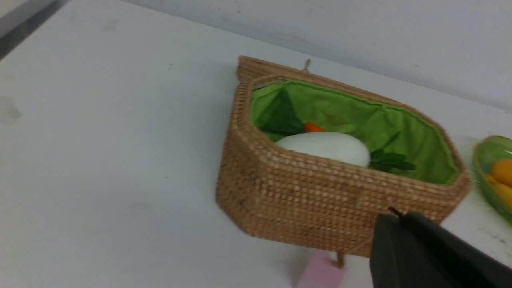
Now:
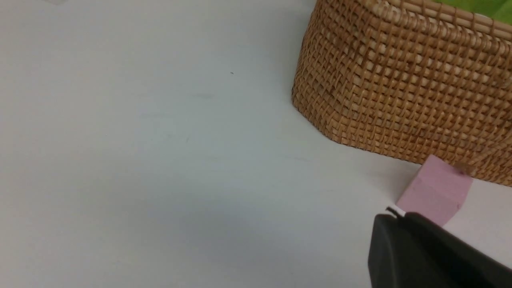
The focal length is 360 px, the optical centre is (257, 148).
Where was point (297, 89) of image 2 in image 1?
[219, 192]
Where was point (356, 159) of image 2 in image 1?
[264, 252]
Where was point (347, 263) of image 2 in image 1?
out of view
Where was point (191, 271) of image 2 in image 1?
out of view
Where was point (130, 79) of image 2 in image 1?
[83, 197]
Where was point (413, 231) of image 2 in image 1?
on the gripper
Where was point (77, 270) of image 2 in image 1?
out of view
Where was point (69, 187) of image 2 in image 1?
out of view
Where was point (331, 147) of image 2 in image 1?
[245, 242]
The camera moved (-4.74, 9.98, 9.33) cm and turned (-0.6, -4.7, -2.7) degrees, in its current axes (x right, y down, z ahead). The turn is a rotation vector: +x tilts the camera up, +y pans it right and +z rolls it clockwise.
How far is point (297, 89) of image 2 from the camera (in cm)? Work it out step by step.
In image 1: (219, 192)
Lens distortion: small
Without the rotation = (219, 192) rotated by (0.6, 4.7, 2.7) degrees = (247, 187)
Shift in y = 187 - 89 = 98 px
Pixels from centre = 187 - 148 = 39 px
Depth = (focal length * move down - pixels from centre * move ahead) / shift = (360 * 9.98 - 39 * 9.33) / 98 = (3592.8 - 363.87) / 98 = 3228.93 / 98 = 32.9 cm
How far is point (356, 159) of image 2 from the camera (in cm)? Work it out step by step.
In image 1: (264, 252)
Lens distortion: small
Without the rotation = (264, 252) rotated by (0.6, 4.7, 2.7) degrees = (289, 249)
Shift in y = 249 - 159 = 90 px
Pixels from centre = 249 - 148 = 101 px
Depth = (focal length * move down - pixels from centre * move ahead) / shift = (360 * 9.98 - 101 * 9.33) / 90 = (3592.8 - 942.33) / 90 = 2650.47 / 90 = 29.4 cm
